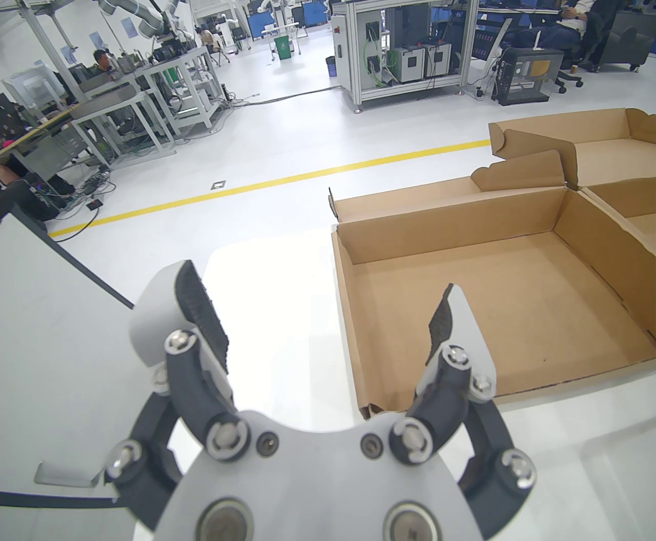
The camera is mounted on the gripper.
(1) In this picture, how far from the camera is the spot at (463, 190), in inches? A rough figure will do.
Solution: 20 inches
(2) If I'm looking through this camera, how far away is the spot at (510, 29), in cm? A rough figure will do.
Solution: 222 centimeters
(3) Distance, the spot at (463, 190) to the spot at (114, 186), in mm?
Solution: 3587 millimeters
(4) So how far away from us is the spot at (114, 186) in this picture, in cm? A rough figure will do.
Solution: 273 centimeters
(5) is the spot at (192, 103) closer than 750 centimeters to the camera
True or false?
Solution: true
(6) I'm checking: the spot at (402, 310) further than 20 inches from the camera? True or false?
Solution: false
